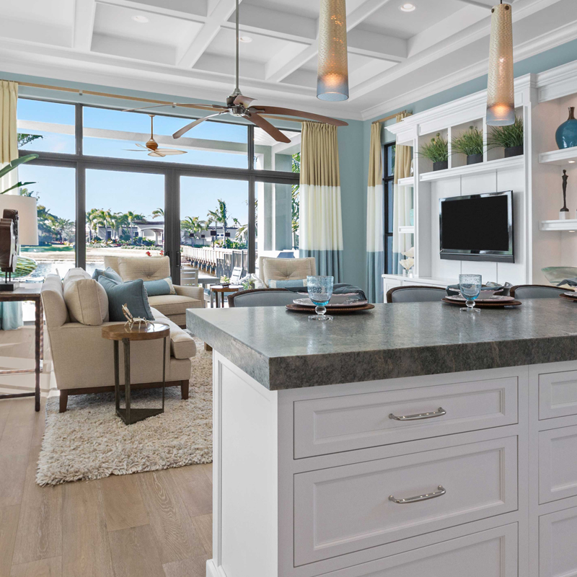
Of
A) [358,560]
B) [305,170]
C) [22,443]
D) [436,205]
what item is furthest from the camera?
[305,170]

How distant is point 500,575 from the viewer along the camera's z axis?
1.30m

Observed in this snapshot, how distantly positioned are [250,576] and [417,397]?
22.8 inches

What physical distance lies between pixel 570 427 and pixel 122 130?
21.5 ft

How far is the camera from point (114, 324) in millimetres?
3348

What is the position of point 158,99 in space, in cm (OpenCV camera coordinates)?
(-160, -233, 690)

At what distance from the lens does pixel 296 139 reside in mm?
7779

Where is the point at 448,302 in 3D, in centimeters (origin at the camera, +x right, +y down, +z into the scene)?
(61, 5, 206)

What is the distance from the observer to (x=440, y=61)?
5620mm

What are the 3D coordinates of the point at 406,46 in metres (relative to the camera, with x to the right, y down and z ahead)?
(1.24, -2.53, 5.77)

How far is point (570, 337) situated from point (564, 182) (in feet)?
12.9

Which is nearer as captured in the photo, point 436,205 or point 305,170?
point 436,205

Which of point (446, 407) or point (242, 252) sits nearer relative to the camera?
point (446, 407)

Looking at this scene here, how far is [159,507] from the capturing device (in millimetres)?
2166

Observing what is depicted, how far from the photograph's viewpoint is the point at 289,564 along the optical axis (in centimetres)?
108

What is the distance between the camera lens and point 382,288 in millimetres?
7392

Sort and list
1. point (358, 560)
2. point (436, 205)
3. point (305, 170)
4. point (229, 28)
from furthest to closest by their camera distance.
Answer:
point (305, 170) → point (436, 205) → point (229, 28) → point (358, 560)

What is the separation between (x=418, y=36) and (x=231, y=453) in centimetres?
531

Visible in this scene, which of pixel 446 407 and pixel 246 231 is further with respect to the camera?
pixel 246 231

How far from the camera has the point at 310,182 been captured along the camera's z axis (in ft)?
24.9

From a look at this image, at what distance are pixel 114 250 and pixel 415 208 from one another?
12.1 feet

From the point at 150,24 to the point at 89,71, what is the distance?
1.28 meters

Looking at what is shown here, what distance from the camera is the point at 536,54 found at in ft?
16.8
